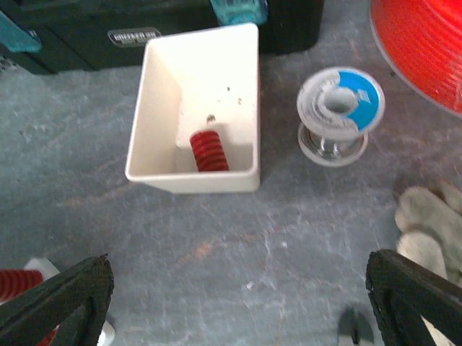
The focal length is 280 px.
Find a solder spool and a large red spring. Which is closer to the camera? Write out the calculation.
Solder spool: at (341, 100), depth ≈ 21.9 cm
Large red spring: at (206, 143), depth ≈ 26.5 cm
Depths: 21.9 < 26.5
Closer to the camera: solder spool
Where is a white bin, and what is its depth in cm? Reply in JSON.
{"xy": [199, 75], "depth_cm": 30.8}
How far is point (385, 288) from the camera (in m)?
0.083
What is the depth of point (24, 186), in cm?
33.8
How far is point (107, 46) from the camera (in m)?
0.314
